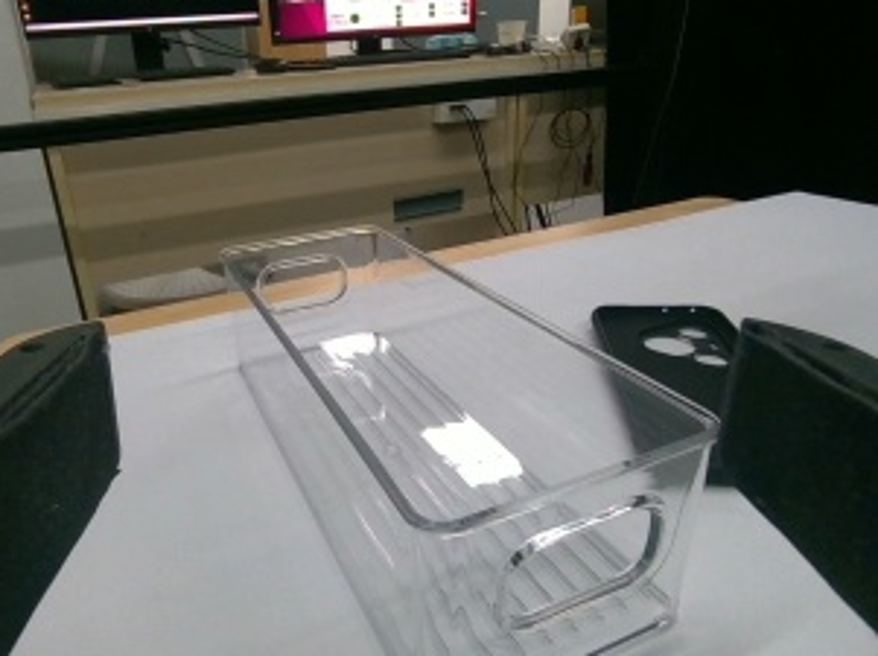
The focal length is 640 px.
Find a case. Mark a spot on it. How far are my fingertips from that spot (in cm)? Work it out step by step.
Where the fingertips would meet: pixel (402, 347), depth ≈ 11.4 cm
Case: pixel (494, 459), depth ≈ 28.7 cm
Ahead = object depth − fingertip depth = 28.7 − 11.4 = 17.3 cm
Right of the fingertips ≈ 5.7 cm
Down from the fingertips ≈ 6.2 cm
Straight-line distance = √(ahead² + right² + down²) = √(17.3² + 5.7² + 6.2²) = 19.2 cm
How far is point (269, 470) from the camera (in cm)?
29.1
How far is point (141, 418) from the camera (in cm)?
34.1
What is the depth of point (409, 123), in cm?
163.1
